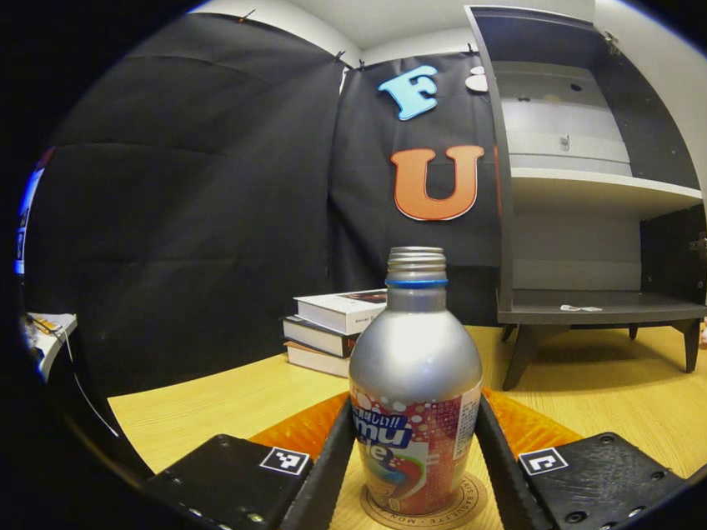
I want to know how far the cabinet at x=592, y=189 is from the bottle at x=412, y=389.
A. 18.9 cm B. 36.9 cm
B
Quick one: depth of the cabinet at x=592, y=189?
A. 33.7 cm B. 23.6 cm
B
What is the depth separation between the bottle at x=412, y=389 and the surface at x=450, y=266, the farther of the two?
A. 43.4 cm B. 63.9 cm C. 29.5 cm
B
